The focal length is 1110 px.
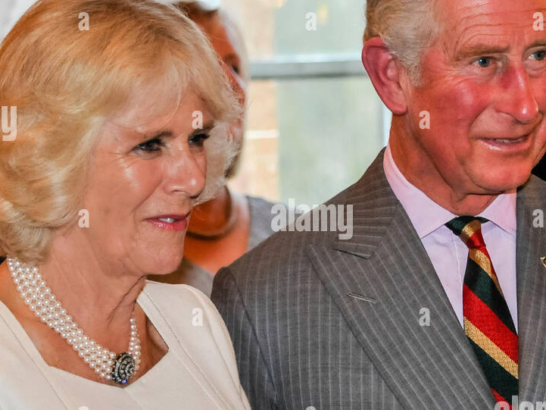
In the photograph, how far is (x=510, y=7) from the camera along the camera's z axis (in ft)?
5.98

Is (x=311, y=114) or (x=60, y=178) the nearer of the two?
(x=60, y=178)

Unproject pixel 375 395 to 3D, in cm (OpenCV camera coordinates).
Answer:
(17, 32, 183)

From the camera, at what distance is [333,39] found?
439 cm

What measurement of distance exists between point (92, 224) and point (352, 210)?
0.50m

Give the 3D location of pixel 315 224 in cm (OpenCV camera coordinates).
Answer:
(8, 4, 202)

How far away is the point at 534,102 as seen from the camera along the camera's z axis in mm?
1808

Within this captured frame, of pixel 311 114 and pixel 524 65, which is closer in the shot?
pixel 524 65

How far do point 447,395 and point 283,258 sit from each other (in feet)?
1.27

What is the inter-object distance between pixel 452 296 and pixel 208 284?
116 centimetres

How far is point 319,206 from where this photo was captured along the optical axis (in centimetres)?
206

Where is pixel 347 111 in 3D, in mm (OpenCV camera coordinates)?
(294, -368, 4392)

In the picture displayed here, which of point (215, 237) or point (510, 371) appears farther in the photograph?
point (215, 237)

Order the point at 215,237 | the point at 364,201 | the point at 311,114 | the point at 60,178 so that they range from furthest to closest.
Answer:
the point at 311,114 → the point at 215,237 → the point at 364,201 → the point at 60,178

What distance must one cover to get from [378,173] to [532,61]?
36 cm

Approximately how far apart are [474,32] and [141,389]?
799 mm

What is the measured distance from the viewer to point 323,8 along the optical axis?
4.41 m

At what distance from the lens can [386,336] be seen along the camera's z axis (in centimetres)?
186

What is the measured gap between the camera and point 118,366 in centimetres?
179

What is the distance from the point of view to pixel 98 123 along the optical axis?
1715 millimetres

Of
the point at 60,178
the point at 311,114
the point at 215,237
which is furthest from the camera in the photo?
the point at 311,114

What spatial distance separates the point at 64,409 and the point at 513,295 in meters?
0.81

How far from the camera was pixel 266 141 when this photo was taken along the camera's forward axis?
14.7ft
